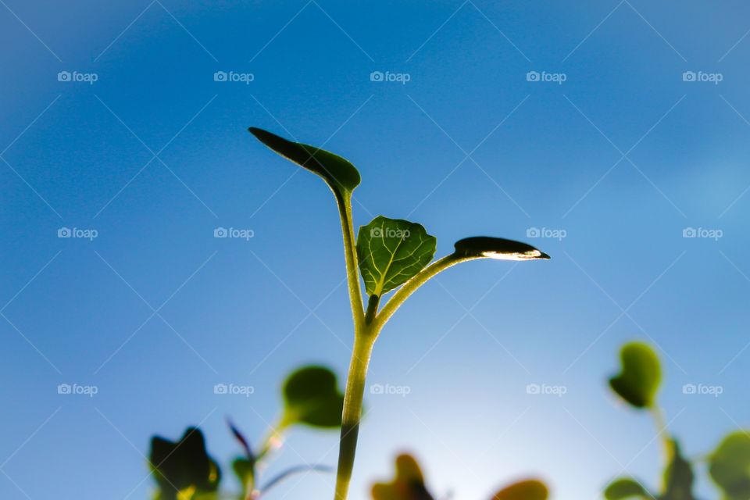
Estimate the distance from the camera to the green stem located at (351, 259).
6.6 centimetres
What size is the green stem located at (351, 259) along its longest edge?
1.5 centimetres
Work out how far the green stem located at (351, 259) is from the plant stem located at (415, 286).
0.8 centimetres
